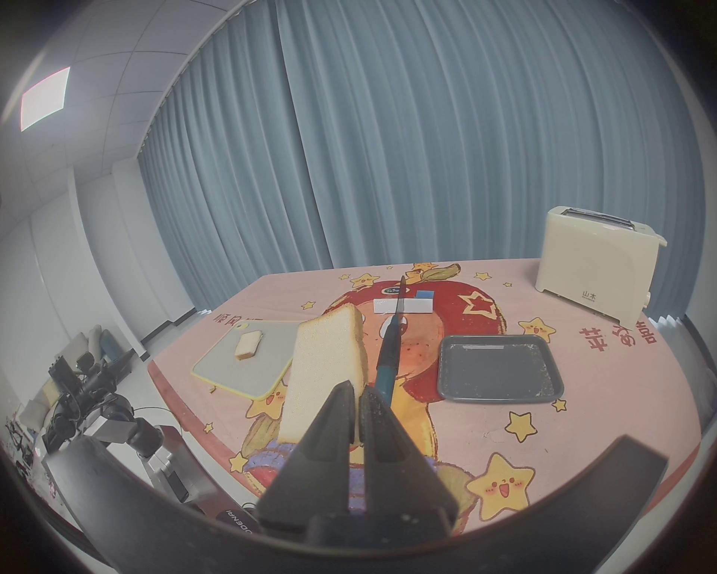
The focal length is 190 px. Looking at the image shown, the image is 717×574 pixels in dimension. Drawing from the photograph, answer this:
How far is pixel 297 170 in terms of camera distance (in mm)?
1014

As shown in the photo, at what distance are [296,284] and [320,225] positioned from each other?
66.4cm

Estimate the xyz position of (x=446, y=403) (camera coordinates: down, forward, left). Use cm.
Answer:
(13.6, 19.6, -10.4)

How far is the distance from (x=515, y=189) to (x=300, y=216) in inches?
48.10

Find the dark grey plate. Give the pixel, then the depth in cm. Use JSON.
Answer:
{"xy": [499, 368], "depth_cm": 20.7}

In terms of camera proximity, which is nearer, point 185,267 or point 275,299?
point 275,299

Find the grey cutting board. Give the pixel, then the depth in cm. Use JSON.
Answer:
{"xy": [278, 351], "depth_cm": 34.7}

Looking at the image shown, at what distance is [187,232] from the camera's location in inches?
71.88

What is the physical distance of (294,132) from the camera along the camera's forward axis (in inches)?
36.31

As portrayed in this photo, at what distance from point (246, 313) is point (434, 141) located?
3.463 ft

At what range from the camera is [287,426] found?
0.275ft

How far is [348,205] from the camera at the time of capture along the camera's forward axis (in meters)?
1.058

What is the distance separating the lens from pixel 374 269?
601 millimetres

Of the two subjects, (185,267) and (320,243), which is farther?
(185,267)

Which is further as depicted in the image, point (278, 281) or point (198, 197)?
point (198, 197)

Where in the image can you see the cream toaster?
[597,262]

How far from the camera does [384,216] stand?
1030mm

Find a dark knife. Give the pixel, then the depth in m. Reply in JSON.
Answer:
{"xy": [390, 339], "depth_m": 0.231}

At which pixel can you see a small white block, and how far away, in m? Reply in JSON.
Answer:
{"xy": [419, 306], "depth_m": 0.357}

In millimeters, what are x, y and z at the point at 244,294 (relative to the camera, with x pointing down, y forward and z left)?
(27, 687, 437)

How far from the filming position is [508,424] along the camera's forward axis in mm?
147

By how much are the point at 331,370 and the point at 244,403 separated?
0.869 feet
